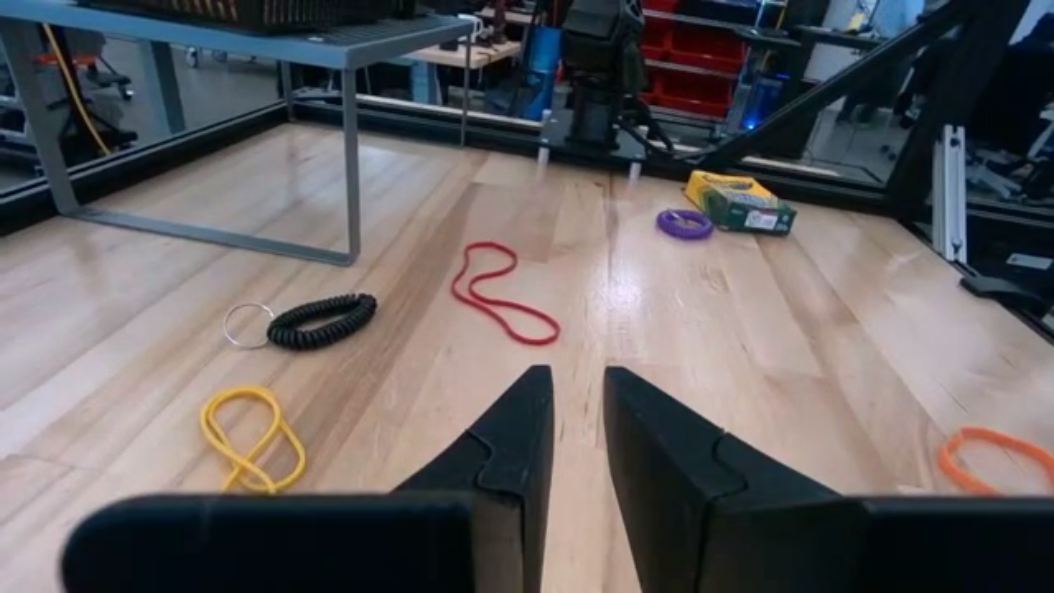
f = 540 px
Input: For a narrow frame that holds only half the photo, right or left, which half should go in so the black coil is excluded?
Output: right
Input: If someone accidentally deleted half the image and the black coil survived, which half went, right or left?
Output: right
